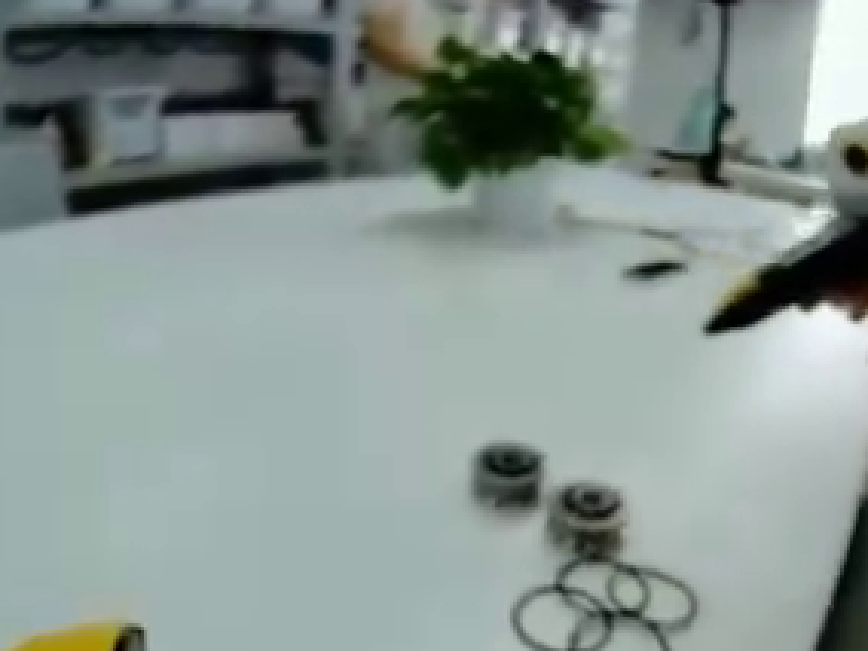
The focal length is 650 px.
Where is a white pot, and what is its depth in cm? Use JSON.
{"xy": [511, 203], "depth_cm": 100.1}
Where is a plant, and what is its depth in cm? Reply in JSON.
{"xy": [493, 111], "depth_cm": 92.4}
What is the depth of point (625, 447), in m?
0.419
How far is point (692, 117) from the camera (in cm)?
225.3
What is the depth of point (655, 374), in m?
0.538
